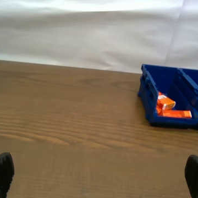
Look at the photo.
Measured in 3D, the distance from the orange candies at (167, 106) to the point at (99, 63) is 11.1 inches.
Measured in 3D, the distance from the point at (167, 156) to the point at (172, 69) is 9.6 inches.
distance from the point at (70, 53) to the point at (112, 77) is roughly 6.3 inches
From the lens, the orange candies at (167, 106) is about 15.9 inches away.
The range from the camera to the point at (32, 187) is 9.7 inches.
